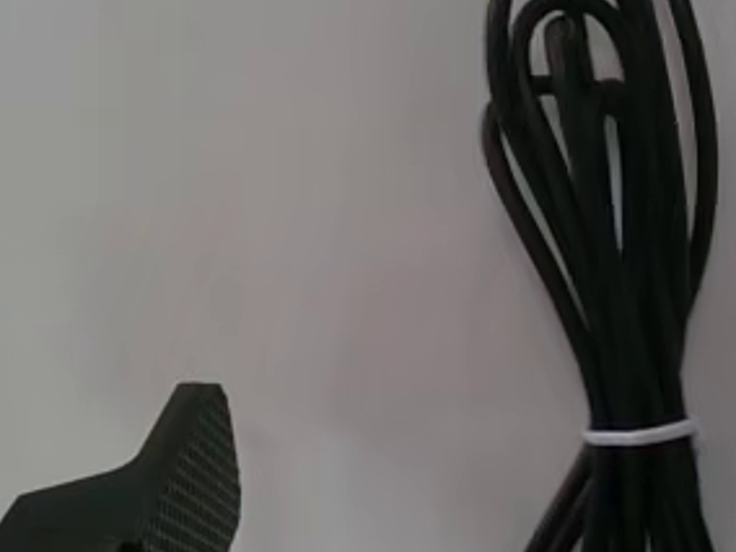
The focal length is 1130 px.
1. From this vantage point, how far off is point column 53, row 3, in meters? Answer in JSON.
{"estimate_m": 0.184}
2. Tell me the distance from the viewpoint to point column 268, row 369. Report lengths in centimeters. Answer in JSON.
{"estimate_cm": 17.5}
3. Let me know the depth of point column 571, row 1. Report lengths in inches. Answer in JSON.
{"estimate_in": 6.0}
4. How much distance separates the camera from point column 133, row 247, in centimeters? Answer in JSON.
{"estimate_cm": 18.1}
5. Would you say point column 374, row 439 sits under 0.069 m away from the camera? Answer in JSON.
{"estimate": false}
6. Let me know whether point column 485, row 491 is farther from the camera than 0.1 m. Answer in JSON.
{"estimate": true}
